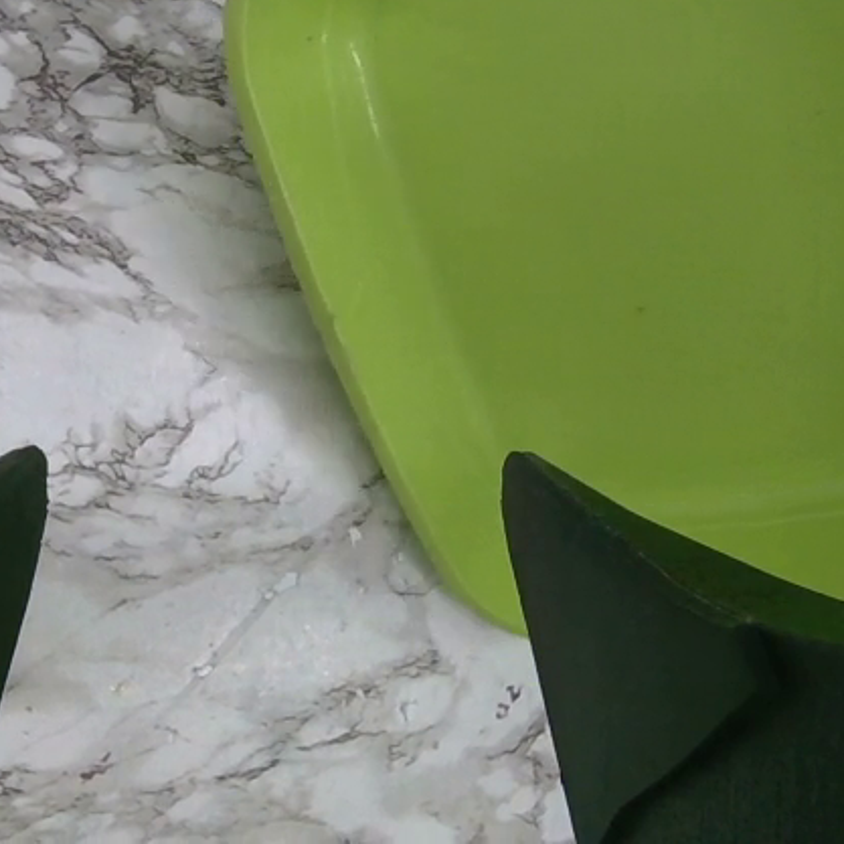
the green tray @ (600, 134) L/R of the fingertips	Right.
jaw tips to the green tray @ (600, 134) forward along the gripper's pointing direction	198 millimetres.
